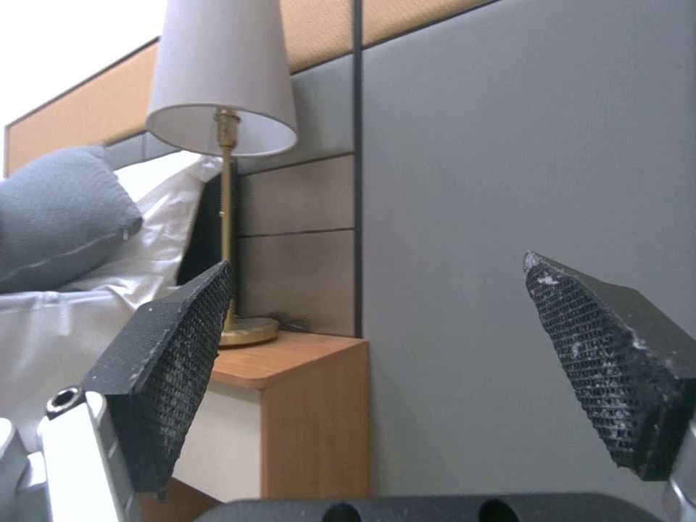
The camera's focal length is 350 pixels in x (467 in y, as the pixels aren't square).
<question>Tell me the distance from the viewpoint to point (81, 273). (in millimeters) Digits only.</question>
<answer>607</answer>
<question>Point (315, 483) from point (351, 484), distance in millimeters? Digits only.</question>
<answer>99</answer>
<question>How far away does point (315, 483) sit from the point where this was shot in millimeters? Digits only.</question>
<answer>518</answer>
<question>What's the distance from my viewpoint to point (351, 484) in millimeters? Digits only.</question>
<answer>592</answer>
